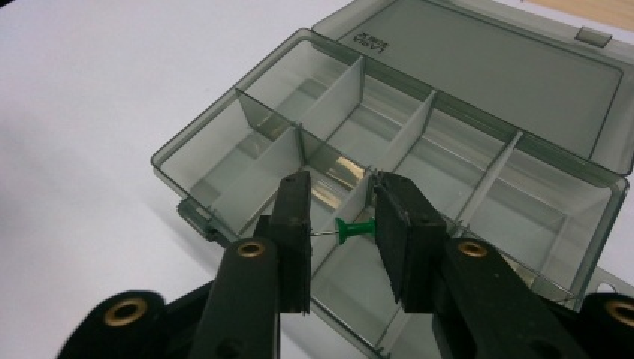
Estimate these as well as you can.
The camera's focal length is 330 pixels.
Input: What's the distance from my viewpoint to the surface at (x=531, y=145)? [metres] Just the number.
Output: 0.164
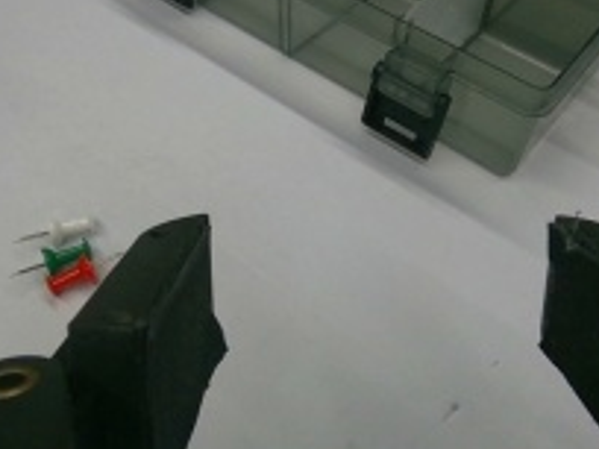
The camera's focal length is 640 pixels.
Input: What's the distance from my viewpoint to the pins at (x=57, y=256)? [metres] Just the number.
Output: 0.185
